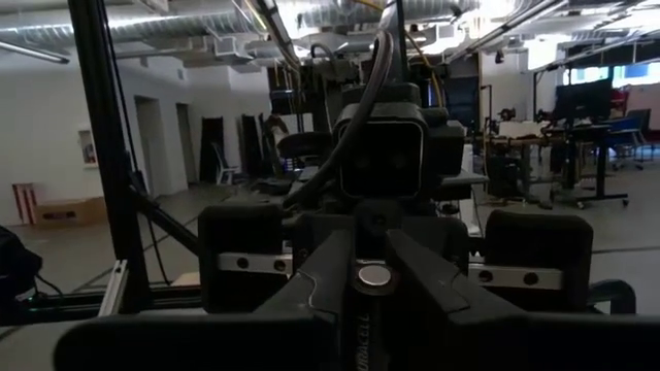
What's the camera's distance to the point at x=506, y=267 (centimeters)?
15.7 centimeters.
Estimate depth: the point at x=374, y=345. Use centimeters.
8.7 centimeters.
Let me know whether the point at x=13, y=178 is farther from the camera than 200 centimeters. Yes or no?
Yes.
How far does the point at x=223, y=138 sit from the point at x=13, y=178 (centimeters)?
290.9 centimeters.
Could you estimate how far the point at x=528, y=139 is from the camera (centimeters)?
468.9 centimeters.
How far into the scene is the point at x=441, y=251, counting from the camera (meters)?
0.145 meters.
